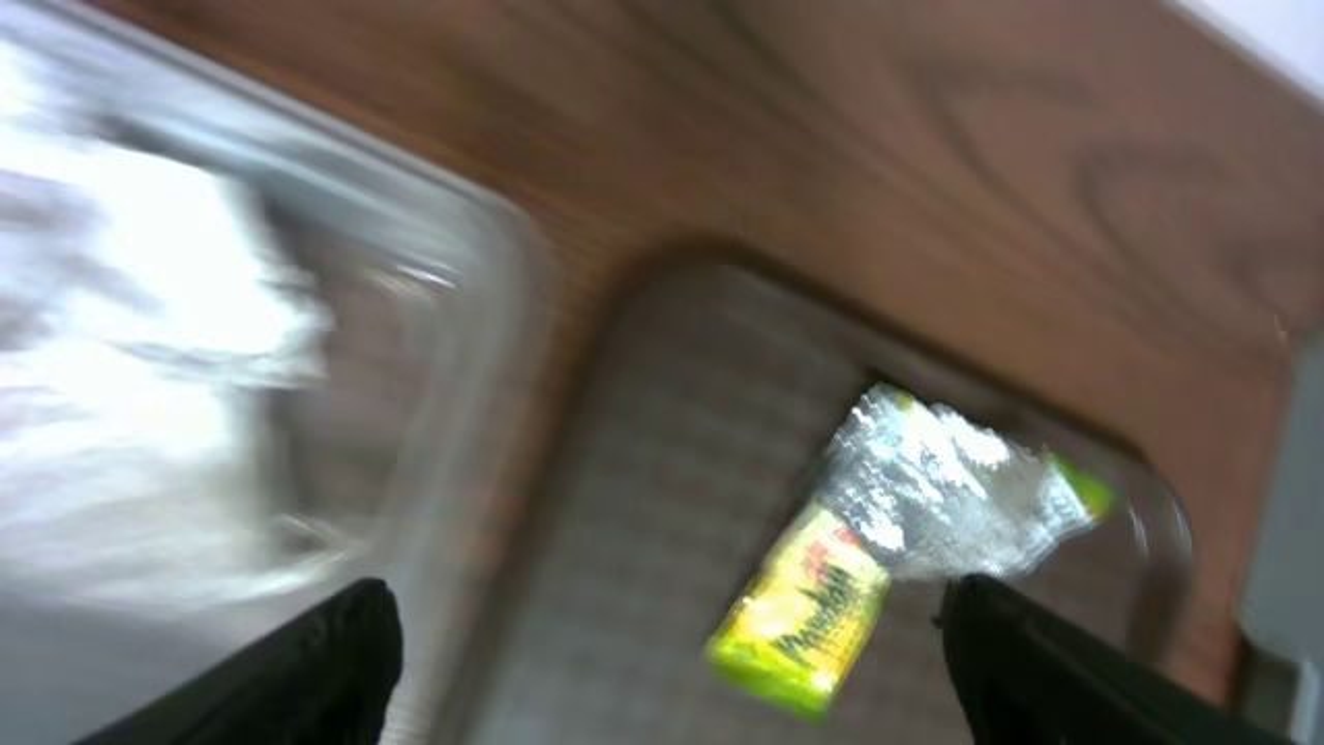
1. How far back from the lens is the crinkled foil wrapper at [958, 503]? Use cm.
28.8
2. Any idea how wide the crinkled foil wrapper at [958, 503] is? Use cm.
7.0
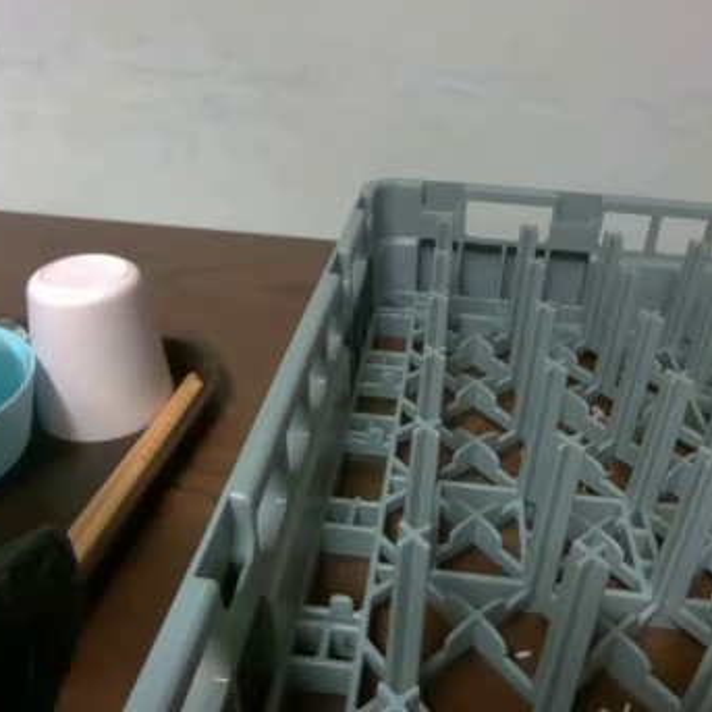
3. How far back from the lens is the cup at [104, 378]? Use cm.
34.6
